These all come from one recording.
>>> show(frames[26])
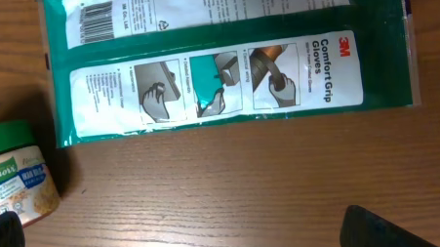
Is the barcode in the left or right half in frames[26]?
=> Left.
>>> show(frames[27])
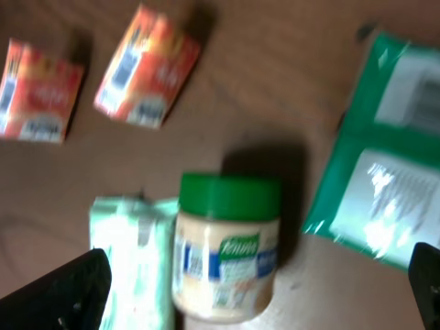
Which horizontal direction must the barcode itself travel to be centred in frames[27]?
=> Left.
